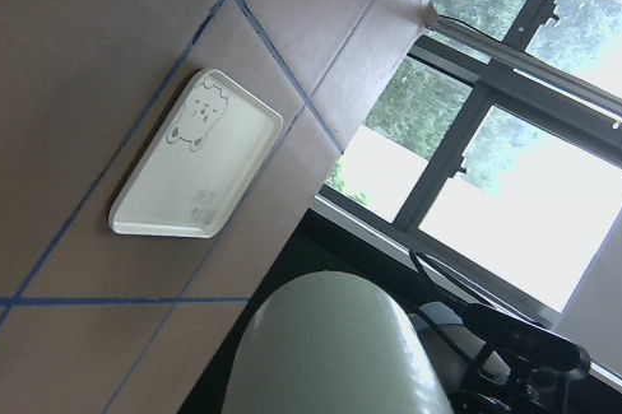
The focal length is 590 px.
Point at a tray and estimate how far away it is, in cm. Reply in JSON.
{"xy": [202, 159], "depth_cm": 84.4}
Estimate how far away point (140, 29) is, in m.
0.595
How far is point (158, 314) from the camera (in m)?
1.007
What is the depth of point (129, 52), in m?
0.599
